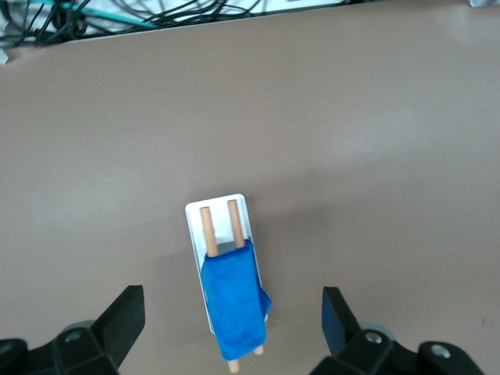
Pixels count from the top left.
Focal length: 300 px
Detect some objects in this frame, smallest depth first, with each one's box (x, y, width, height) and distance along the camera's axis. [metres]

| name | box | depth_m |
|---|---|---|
| blue cloth | [201, 240, 70, 121] | 0.431 |
| white rectangular tray | [185, 194, 69, 139] | 0.547 |

